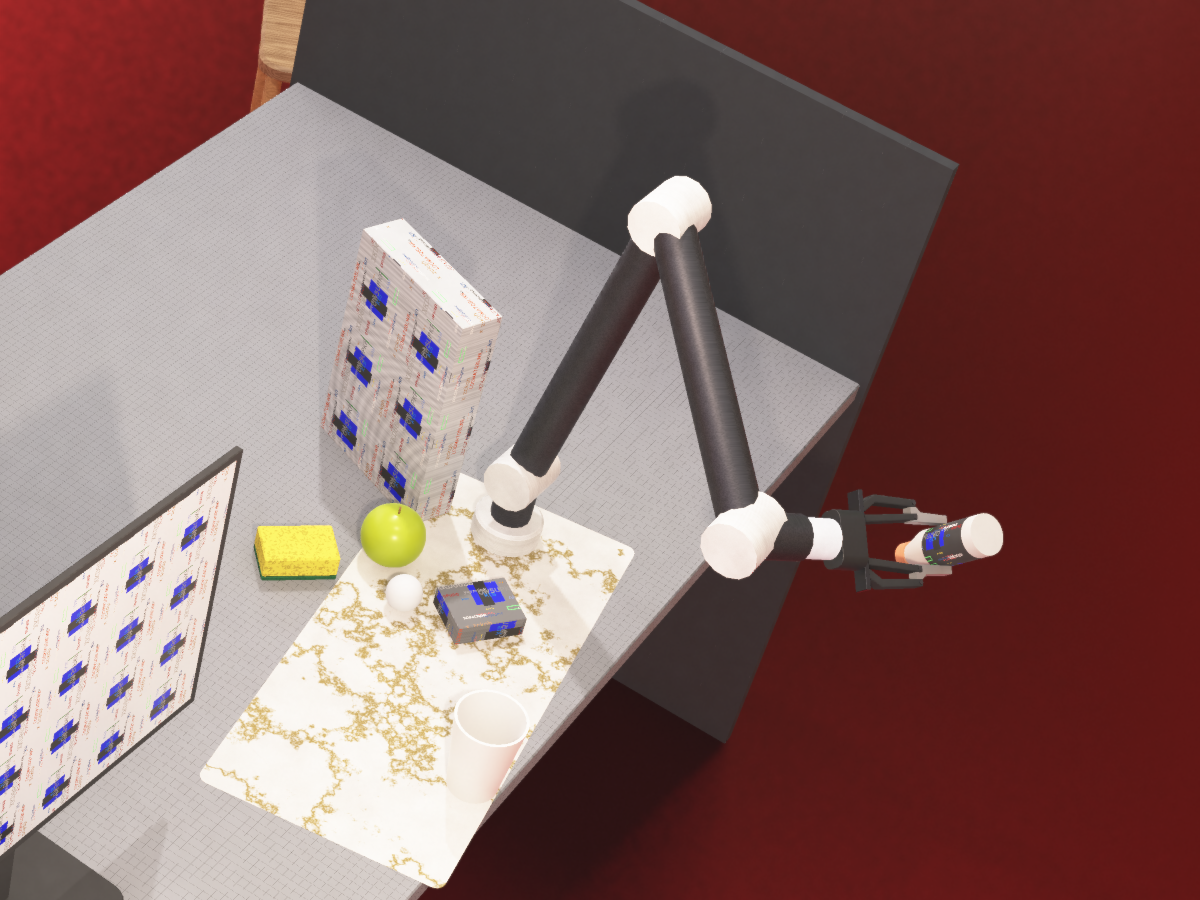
Query: From where this photo was taken, how far away is the box at column 409, row 369? Reply in plain English.
Result: 2.92 m or so.
Query: What is the distance between the camera and the ball at column 404, row 592? Reply in plain English.
Result: 2.87 m or so.
Query: Determine the distance from the box at column 409, row 369 to the cup at column 484, row 743. Reply in plain English.
Result: Around 0.51 m.
